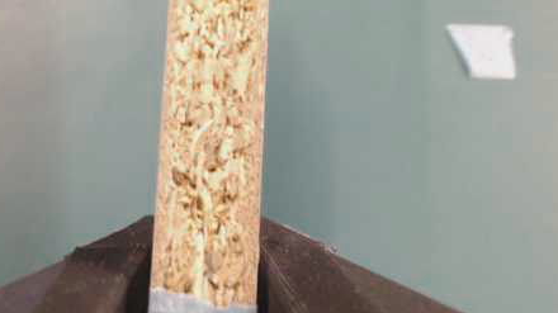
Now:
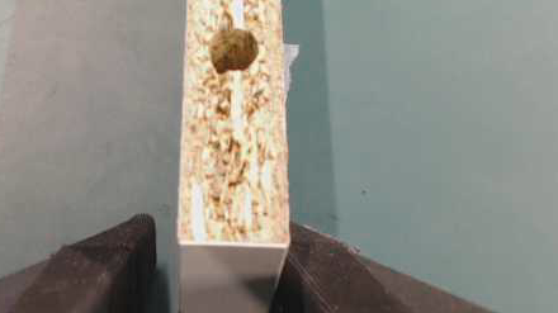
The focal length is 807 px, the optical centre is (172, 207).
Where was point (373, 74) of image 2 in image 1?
hidden
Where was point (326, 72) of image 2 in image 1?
hidden
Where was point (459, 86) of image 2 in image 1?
out of view
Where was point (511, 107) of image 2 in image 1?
out of view
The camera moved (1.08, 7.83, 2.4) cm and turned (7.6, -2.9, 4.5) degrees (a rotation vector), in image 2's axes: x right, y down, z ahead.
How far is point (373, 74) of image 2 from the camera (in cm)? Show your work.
In image 1: hidden, so can't triangulate
Depth by eye ≈ 17.9 cm
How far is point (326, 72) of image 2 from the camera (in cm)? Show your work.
In image 1: hidden, so can't triangulate
Depth by eye ≈ 17.9 cm
